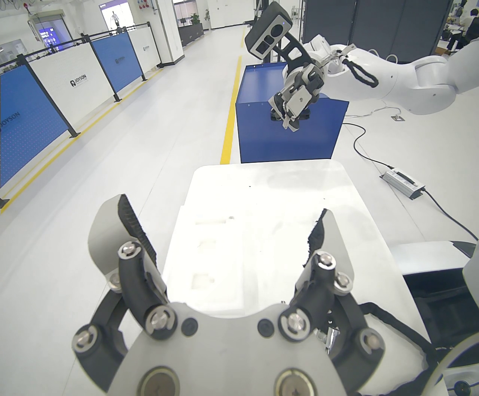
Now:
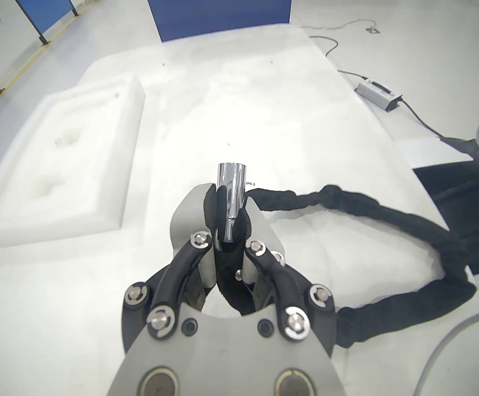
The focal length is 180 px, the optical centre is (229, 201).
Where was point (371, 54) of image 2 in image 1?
[396, 142]
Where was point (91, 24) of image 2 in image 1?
[157, 91]
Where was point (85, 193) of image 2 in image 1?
[232, 293]
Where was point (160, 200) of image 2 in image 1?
[266, 298]
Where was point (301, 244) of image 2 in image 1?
hidden
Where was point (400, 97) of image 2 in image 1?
[423, 188]
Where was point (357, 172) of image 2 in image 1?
[381, 298]
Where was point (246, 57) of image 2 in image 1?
[306, 191]
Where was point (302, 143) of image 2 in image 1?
hidden
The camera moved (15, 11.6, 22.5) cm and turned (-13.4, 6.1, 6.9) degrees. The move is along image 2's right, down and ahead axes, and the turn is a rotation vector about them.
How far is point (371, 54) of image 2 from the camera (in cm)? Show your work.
Match in image 1: (396, 142)
Lens distortion: too large to triangulate
Depth by eye ≈ 146.6 cm
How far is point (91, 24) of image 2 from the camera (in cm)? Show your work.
Match in image 1: (157, 91)
Lens distortion: too large to triangulate
Depth by eye ≈ 275.7 cm
